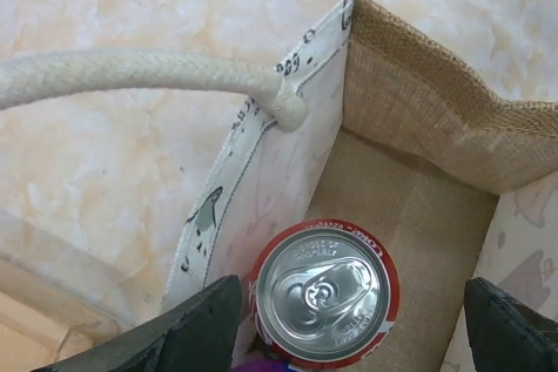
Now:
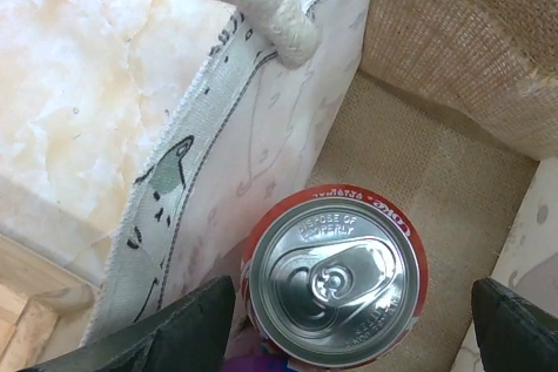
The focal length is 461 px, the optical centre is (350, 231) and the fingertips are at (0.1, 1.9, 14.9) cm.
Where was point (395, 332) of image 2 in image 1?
[373, 333]
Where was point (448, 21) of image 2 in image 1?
[403, 90]
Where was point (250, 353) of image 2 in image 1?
[259, 361]
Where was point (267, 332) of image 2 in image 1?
[271, 337]
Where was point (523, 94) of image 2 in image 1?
[463, 142]
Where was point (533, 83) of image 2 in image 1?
[466, 134]
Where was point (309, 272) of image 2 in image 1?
[303, 287]
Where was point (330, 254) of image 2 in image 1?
[319, 272]
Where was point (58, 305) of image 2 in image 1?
[93, 334]
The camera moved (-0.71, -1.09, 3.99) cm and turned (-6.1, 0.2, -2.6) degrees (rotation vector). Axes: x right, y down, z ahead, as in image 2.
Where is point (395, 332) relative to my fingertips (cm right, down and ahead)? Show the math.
Match in image 1: (373, 333)
Lens distortion: small
With the camera's turn undone = (373, 333) rotated by (6.1, -0.2, 2.6) degrees = (368, 283)
Parallax in y = 283 - 332 = -49 px
Pixels from centre = 283 - 231 = 52 px
Depth = (focal length * move down - pixels from centre * move ahead) / parallax = (461 * (-1.09) - 52 * 3.99) / (-49) = (-502.49 - 207.48) / (-49) = -709.97 / (-49) = 14.5 cm
Right of the camera = (x - centre x) * depth / focal length = (395 - 350) * 14.5 / 461 = 1.4 cm
Down from the camera = (y - centre y) * depth / focal length = (332 - 231) * 14.5 / 461 = 3.2 cm
Offset = (right, down, depth) - fingertips = (1.4, 3.2, 14.5) - (0.1, 1.9, 14.9) = (1.3, 1.3, -0.4) cm
Between the fingers? yes
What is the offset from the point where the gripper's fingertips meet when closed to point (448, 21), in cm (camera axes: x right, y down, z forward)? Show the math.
Match in image 1: (403, 90)
Lens distortion: small
With the camera's turn undone = (403, 90) rotated by (6.1, -0.2, 2.6) degrees = (411, 37)
Parallax in x = 411 - 448 = -37 px
Pixels from centre = 411 - 350 = 61 px
Depth = (focal length * move right - pixels from centre * move ahead) / parallax = (461 * (-0.71) - 61 * 3.99) / (-37) = (-327.31 - 243.39) / (-37) = -570.7 / (-37) = 15.4 cm
Right of the camera = (x - centre x) * depth / focal length = (448 - 350) * 15.4 / 461 = 3.3 cm
Down from the camera = (y - centre y) * depth / focal length = (21 - 231) * 15.4 / 461 = -7.0 cm
Offset = (right, down, depth) - fingertips = (3.3, -7.0, 15.4) - (0.1, 1.9, 14.9) = (3.2, -8.9, 0.5) cm
Between the fingers? no
